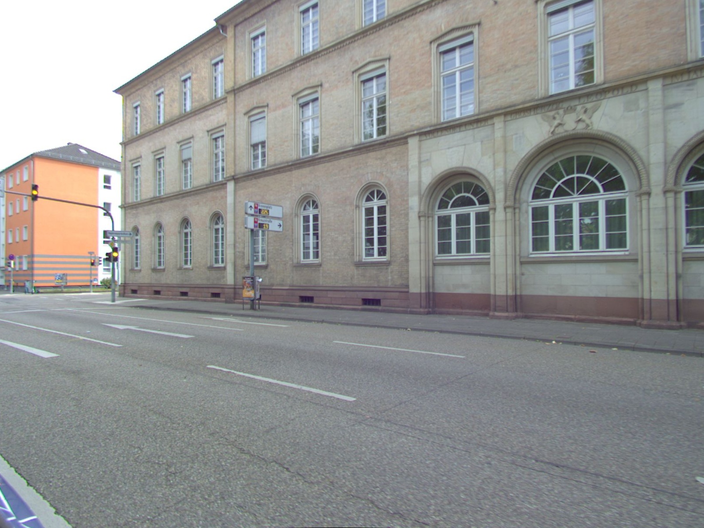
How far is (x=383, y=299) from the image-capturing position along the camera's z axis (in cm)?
1522

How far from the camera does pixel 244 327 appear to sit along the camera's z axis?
479 inches

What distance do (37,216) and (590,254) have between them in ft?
147

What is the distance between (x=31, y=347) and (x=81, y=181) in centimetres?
3991

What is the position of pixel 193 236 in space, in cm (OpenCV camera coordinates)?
(-858, -142, 2349)

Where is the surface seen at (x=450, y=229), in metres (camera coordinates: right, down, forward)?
(3.21, -1.12, 14.44)

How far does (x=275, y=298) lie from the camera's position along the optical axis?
61.4 feet

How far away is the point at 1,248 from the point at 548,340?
5582 cm

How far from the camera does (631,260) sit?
11.1 metres

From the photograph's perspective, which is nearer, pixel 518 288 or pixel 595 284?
pixel 595 284

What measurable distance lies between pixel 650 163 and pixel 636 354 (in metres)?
5.14

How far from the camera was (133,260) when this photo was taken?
28.4 meters

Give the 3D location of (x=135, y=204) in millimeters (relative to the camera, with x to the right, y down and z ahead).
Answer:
(-13755, -3680, 27553)

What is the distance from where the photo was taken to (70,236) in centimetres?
4127

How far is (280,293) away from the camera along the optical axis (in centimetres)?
1856

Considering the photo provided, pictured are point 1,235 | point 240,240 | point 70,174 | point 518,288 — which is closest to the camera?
point 518,288

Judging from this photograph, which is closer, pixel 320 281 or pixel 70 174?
pixel 320 281

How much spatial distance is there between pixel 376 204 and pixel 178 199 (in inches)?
542

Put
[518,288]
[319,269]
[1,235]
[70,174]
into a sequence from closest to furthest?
[518,288]
[319,269]
[70,174]
[1,235]

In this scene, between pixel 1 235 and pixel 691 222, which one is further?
pixel 1 235

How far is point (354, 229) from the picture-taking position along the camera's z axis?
16.2 meters

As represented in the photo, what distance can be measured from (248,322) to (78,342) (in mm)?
5126

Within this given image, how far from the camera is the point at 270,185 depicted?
63.1ft
